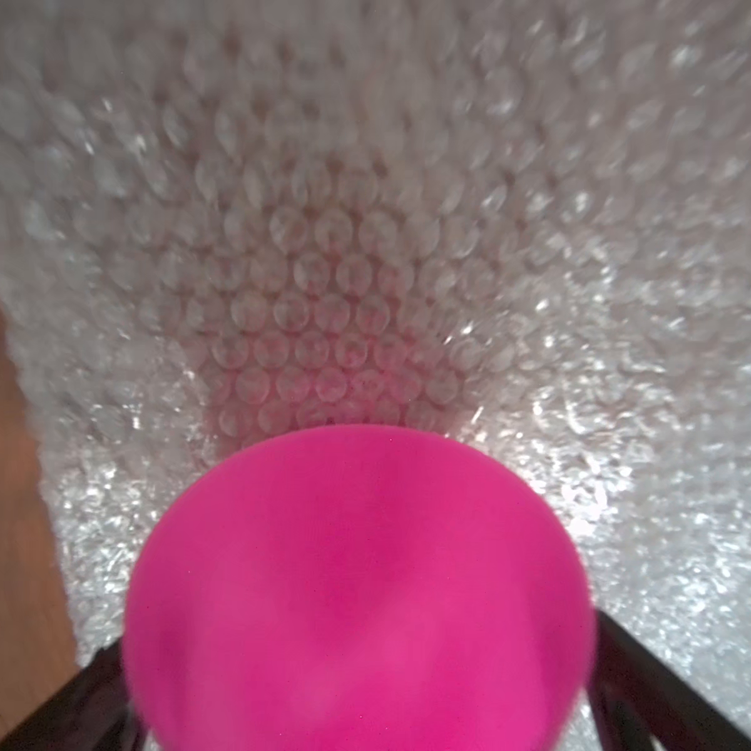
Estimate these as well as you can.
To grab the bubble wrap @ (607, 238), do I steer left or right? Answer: right
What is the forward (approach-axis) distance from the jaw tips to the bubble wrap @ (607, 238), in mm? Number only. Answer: 44
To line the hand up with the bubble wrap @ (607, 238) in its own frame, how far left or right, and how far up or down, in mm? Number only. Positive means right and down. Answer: [56, -71]
